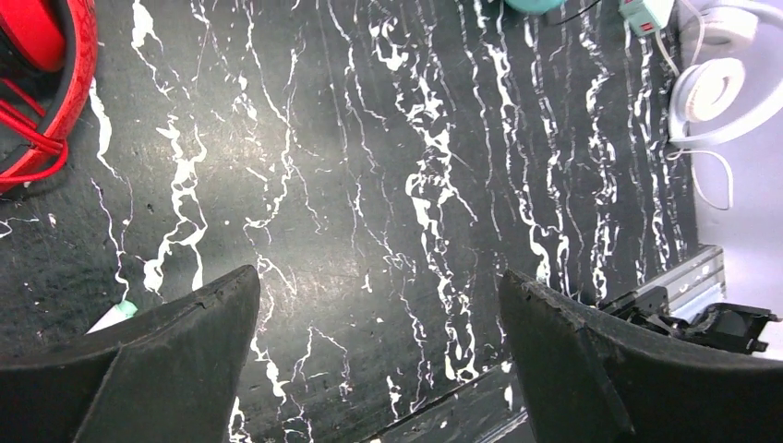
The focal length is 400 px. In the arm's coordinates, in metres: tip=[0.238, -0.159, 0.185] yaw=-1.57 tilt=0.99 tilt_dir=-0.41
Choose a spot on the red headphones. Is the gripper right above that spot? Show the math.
Red headphones: pixel (47, 28)
Going straight down, the gripper lands at: (261, 247)
Offset right in the image ≈ -0.114 m
Offset up in the image ≈ 0.110 m
Image right, in the arm's axes = (cos(yaw), sin(yaw)) = (cos(-1.57), sin(-1.57)) = (0.001, -1.000)
Image up, in the arm's axes = (-sin(yaw), cos(yaw)) = (1.000, 0.001)
Move = offset right × image right + offset up × image up = -0.114 × (0.001, -1.000) + 0.110 × (1.000, 0.001) = (0.110, 0.114) m
New position = tip + move = (0.238, -0.159) + (0.110, 0.114) = (0.348, -0.045) m
Distance to move = √(0.110² + 0.114²) = 0.158 m
Lined up (within 0.02 m)? 0.158 ≥ 0.02, so no
